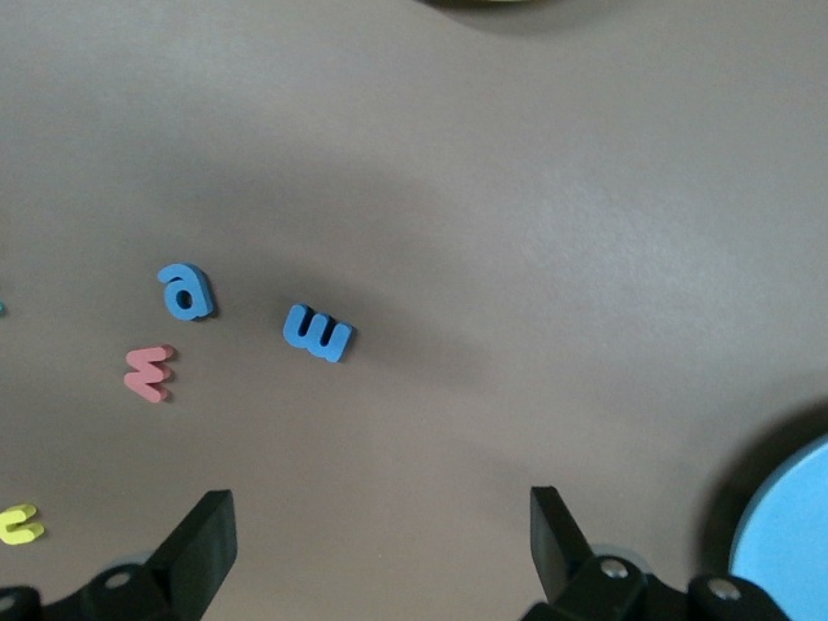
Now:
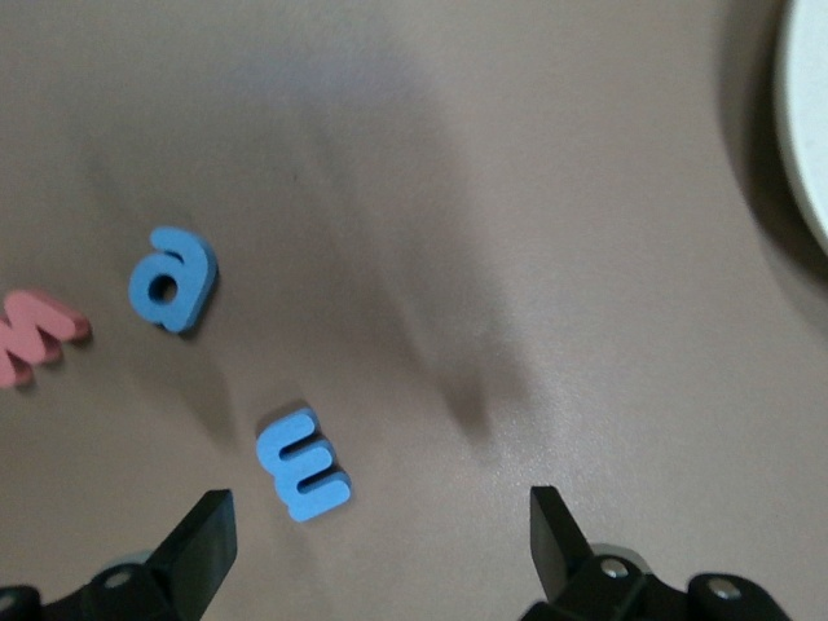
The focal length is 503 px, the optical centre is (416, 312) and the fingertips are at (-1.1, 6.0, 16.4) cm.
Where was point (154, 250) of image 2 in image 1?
[164, 283]
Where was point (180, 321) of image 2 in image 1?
[204, 309]
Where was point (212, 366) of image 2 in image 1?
[238, 321]
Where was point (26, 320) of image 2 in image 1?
[142, 362]
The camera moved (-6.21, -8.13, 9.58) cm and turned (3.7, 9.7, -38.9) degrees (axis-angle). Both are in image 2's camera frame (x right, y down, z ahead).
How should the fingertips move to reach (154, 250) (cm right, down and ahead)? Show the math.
In image 1: (164, 283)
Lens distortion: small
Without the rotation = (164, 283) rotated by (-3.7, -9.7, 38.9) degrees = (130, 118)
Disparity in y = 118 - 250 = -132 px
Pixels from centre = 118 - 312 = -194 px
Depth = (focal length · move down - pixels from centre · move ahead) / disparity = (503 · (-8.13) - (-194) · 9.58) / (-132) = (-4089.39 - (-1858.52)) / (-132) = -2230.87 / (-132) = 16.9 cm
Right of the camera = (x - centre x) · depth / focal length = (154 - 416) · 16.9 / 503 = -8.8 cm
Down from the camera = (y - centre y) · depth / focal length = (250 - 312) · 16.9 / 503 = -2.1 cm
From the fingertips = (right, down, depth) - fingertips = (-8.8, -2.1, 16.9) - (-1.1, 6.0, 16.4) = (-7.7, -8.1, 0.5) cm
Between the fingers? no
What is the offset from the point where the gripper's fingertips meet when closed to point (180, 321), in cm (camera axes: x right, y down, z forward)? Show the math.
In image 1: (204, 309)
Lens distortion: small
Without the rotation = (204, 309) rotated by (-3.7, -9.7, 38.9) degrees = (147, 168)
Disparity in y = 168 - 321 = -153 px
Pixels from centre = 168 - 312 = -144 px
Depth = (focal length · move down - pixels from centre · move ahead) / disparity = (503 · (-8.13) - (-144) · 9.58) / (-153) = (-4089.39 - (-1379.52)) / (-153) = -2709.87 / (-153) = 17.7 cm
Right of the camera = (x - centre x) · depth / focal length = (180 - 416) · 17.7 / 503 = -8.3 cm
Down from the camera = (y - centre y) · depth / focal length = (321 - 312) · 17.7 / 503 = 0.3 cm
From the fingertips = (right, down, depth) - fingertips = (-8.3, 0.3, 17.7) - (-1.1, 6.0, 16.4) = (-7.2, -5.7, 1.3) cm
Between the fingers? no
